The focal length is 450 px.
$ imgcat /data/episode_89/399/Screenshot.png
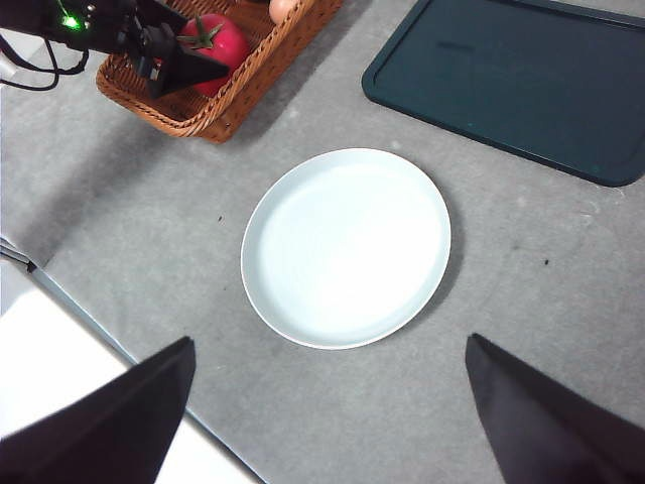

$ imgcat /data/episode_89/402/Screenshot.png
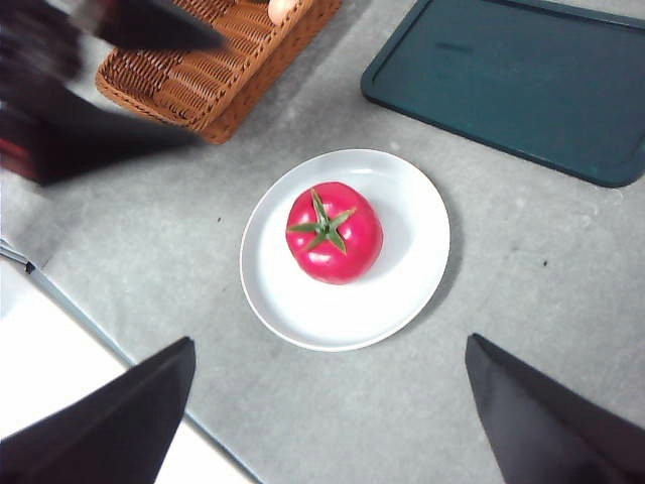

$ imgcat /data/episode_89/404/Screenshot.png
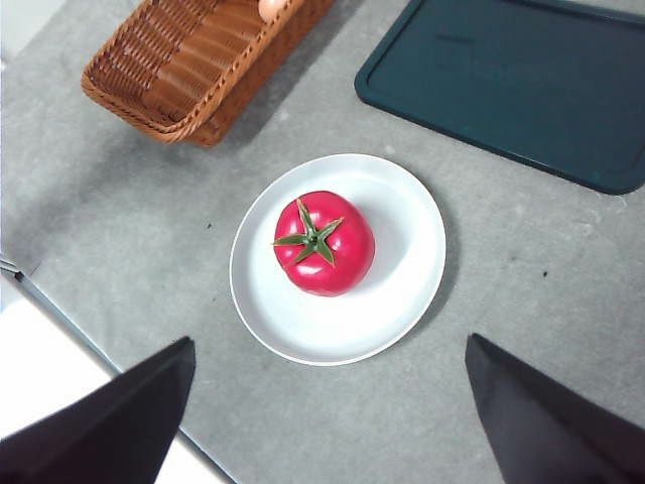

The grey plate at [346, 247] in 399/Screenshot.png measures 18.5 cm across.
